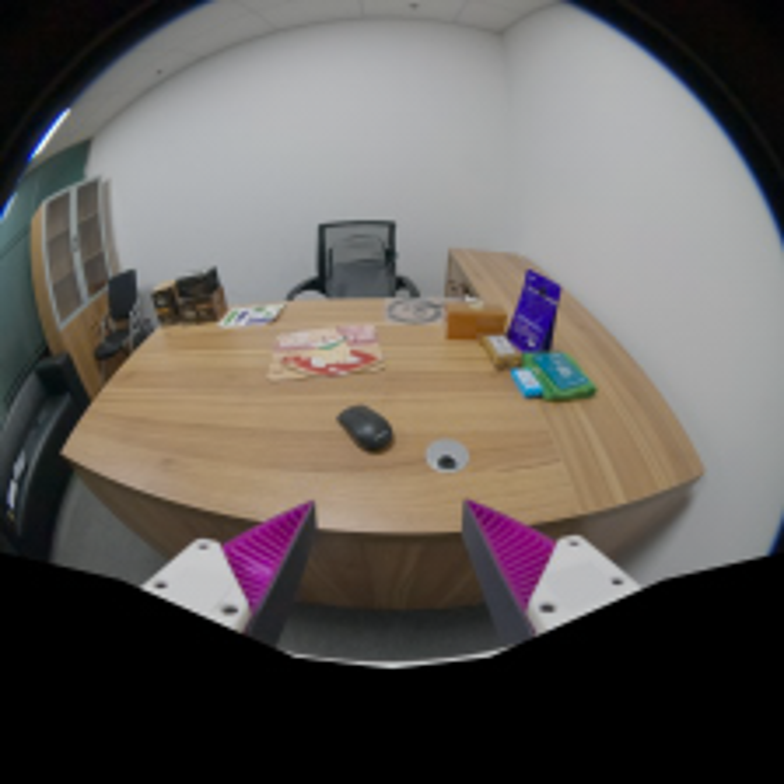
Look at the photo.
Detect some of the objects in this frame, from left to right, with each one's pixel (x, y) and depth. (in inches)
wooden desk organizer: [169, 309], 31.9 in
red and beige paper: [334, 351], 27.9 in
black mesh office chair: [355, 260], 56.3 in
black computer mouse: [365, 428], 19.0 in
brown cardboard box: [463, 320], 28.6 in
blue small packet: [526, 383], 23.5 in
purple snack bag: [530, 327], 27.2 in
green snack package: [561, 379], 23.2 in

